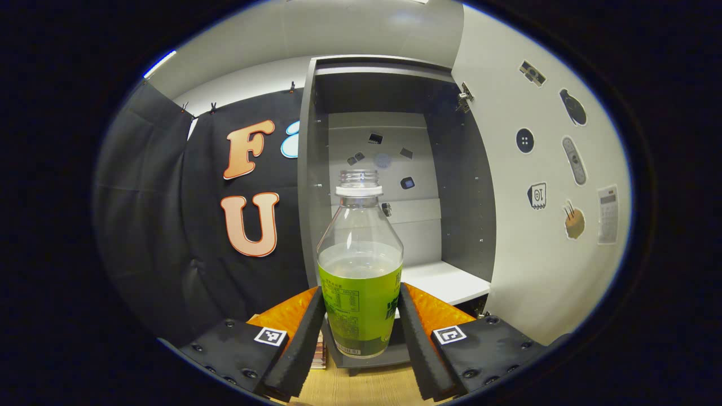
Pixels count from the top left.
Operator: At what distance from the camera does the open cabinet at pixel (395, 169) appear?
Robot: The camera is 58.0 cm from the open cabinet at pixel (395, 169).
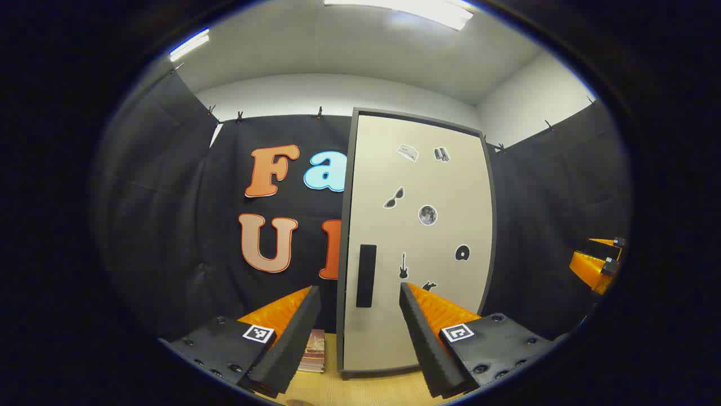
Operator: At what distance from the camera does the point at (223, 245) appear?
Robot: The camera is 73.4 cm from the point at (223, 245).
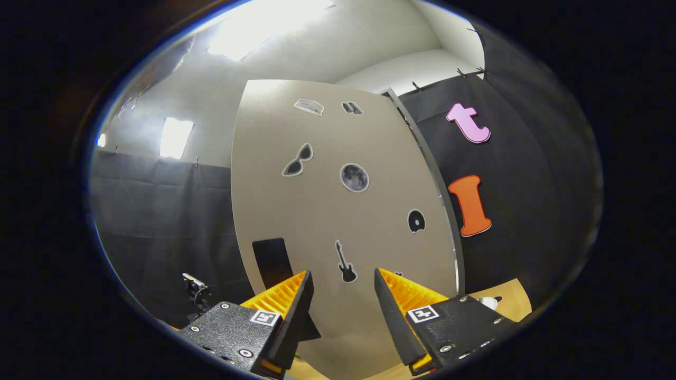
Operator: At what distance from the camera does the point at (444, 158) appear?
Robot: The camera is 64.3 cm from the point at (444, 158).
